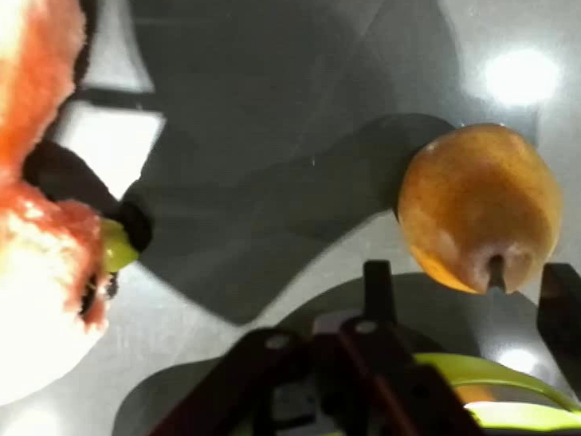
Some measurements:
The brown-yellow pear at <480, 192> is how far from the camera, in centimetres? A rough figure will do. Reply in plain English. In camera coordinates, the brown-yellow pear at <480, 192> has a depth of 20 cm.
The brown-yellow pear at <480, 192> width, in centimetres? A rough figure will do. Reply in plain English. The physical width of the brown-yellow pear at <480, 192> comes out to 6 cm.
